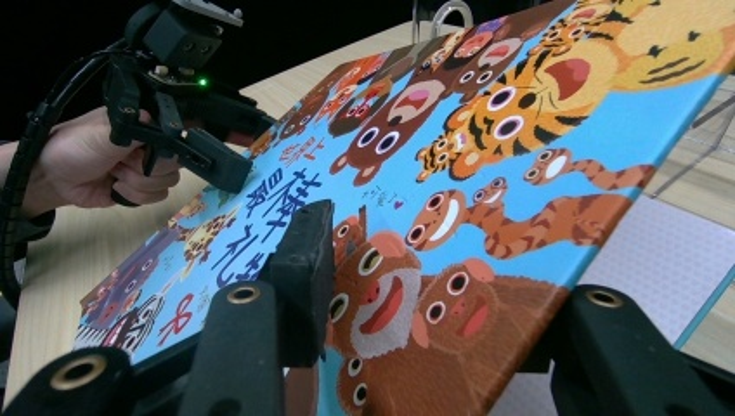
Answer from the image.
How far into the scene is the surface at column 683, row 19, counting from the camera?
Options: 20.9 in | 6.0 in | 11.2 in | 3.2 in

3.2 in

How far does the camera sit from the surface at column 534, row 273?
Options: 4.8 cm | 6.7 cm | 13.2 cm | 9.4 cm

6.7 cm

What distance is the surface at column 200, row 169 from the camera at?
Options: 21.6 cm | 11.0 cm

21.6 cm

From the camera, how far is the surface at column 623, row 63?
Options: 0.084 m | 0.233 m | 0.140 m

0.084 m

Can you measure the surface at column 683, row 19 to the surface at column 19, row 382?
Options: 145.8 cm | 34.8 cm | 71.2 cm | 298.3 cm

34.8 cm

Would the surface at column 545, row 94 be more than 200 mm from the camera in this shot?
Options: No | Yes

No

